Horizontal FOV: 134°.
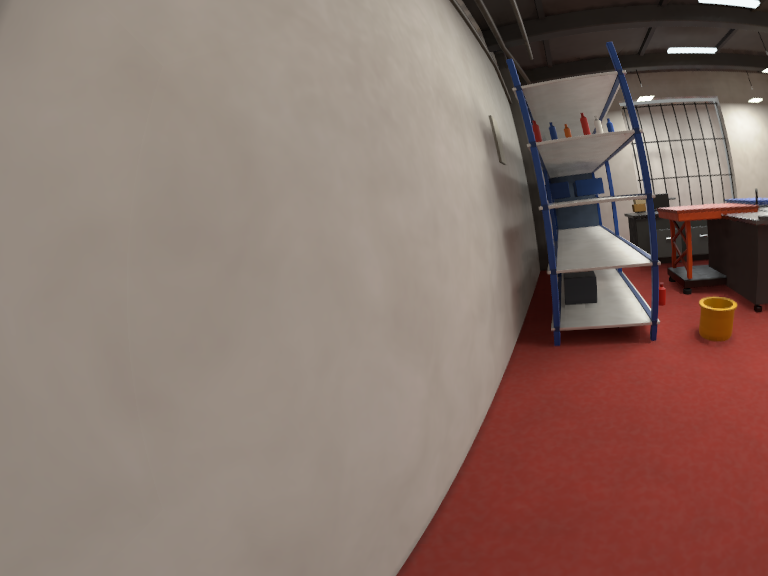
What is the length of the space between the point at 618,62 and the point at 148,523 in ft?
11.067

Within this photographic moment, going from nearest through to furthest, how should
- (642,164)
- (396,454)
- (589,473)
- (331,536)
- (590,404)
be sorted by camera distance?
1. (331,536)
2. (396,454)
3. (589,473)
4. (590,404)
5. (642,164)

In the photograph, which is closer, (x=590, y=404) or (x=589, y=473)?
(x=589, y=473)

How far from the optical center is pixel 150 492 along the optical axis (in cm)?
35.5

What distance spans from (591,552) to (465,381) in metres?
1.027

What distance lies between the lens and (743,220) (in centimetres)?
174.6

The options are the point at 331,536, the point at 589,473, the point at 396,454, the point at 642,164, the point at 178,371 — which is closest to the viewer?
the point at 178,371

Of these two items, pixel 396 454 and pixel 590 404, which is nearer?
pixel 396 454

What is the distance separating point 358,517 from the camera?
781 millimetres

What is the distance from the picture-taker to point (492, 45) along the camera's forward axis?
4064mm

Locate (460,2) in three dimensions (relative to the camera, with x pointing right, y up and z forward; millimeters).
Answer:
(995, 3715, 3039)

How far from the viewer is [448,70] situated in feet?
6.156

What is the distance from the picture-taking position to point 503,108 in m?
4.110

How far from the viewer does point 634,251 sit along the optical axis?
248.8 cm

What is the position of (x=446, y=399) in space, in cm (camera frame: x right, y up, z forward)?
(27.1, -48.4, 134.9)

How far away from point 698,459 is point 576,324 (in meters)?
1.682

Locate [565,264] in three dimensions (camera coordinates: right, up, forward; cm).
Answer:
(159.5, 20.6, 257.3)

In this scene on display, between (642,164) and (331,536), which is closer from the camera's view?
(331,536)

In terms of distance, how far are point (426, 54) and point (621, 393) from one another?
2392 millimetres

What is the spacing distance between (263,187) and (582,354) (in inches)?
102.70

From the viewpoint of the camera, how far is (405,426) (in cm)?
103.7

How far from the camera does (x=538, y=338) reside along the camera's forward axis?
2824mm

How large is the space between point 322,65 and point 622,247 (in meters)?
3.356
